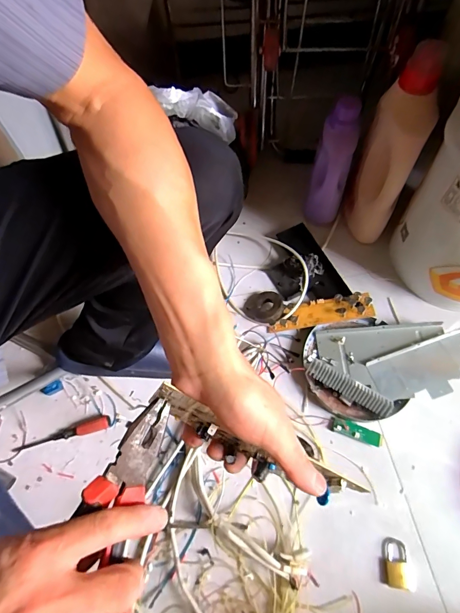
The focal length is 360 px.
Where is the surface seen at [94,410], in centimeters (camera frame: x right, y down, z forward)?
(-24.9, 18.6, 67.2)

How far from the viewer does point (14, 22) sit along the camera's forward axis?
0.607ft

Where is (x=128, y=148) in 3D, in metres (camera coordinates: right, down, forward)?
(-0.078, -0.123, 0.265)

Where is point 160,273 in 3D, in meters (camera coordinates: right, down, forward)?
(-0.053, -0.027, 0.271)

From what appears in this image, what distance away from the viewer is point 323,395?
667 millimetres

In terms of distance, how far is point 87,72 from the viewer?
254 millimetres

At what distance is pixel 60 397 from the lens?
2.234ft

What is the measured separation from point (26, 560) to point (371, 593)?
0.530m

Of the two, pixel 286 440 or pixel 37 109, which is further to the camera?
pixel 37 109

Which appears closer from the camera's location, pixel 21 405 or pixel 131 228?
pixel 131 228

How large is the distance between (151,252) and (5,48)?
0.485 feet

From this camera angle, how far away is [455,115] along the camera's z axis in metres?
0.524

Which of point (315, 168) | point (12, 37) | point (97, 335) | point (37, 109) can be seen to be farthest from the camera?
point (315, 168)

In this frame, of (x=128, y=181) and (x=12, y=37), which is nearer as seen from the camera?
(x=12, y=37)

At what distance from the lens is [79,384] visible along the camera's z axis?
69.2 centimetres

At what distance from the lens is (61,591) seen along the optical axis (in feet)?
0.736

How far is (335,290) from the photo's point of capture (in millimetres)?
747

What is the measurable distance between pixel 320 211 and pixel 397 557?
634 millimetres

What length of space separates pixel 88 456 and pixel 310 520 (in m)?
0.381

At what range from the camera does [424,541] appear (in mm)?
579

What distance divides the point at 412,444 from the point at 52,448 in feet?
2.034

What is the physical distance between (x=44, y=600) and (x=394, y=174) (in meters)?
0.742

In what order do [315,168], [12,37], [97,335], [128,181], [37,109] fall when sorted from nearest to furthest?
[12,37] → [128,181] → [97,335] → [37,109] → [315,168]
